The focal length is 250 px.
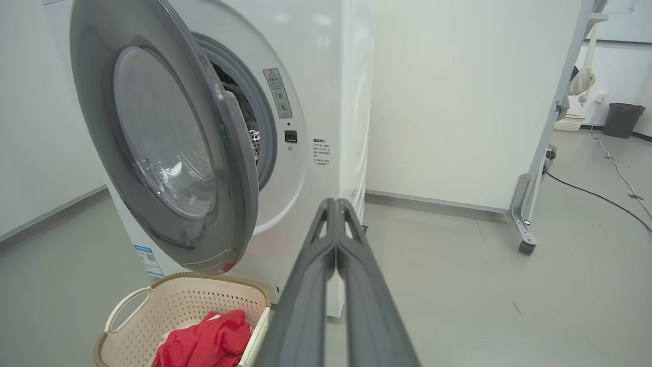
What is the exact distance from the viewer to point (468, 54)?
0.74 meters

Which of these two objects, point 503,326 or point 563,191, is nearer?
point 503,326

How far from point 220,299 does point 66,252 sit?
698mm

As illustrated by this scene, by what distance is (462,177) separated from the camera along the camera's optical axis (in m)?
0.91

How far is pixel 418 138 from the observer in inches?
35.24

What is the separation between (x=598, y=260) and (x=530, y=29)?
2.481ft

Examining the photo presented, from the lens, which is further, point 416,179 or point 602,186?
point 602,186

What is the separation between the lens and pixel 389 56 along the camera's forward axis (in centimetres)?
80.1

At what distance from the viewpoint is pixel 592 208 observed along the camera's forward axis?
1.05 metres

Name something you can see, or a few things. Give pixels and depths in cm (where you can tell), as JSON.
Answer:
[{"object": "white wall panel", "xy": [458, 101], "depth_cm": 80.3}, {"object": "cable", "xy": [586, 191]}, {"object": "washing machine", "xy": [326, 92], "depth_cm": 35.9}, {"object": "red clothes", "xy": [208, 341], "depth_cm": 43.5}, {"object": "castor", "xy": [525, 247], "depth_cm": 79.2}, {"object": "dark bin", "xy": [619, 120]}]

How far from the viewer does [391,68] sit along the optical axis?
0.81m

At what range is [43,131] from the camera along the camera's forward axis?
86.8 centimetres

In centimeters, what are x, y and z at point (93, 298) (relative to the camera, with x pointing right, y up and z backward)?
(-62.2, -31.4, -65.4)

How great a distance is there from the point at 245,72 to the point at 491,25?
2.371 feet

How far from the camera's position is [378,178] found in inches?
39.88

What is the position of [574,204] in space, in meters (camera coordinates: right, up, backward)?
(1.119, -0.097, -1.072)

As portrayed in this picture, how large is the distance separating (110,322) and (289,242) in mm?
344

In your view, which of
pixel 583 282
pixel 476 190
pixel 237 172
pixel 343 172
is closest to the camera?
pixel 237 172
